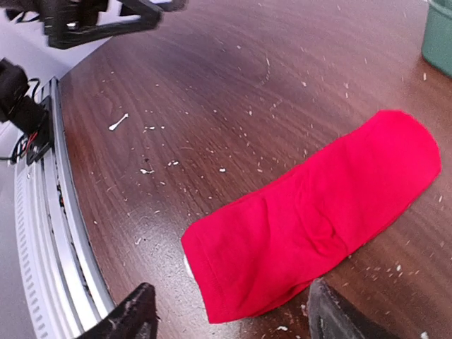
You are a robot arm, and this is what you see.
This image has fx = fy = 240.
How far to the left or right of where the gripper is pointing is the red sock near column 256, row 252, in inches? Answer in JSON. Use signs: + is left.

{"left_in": -0.7}

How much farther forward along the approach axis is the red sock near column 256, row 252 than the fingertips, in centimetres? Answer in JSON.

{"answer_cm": 6.1}

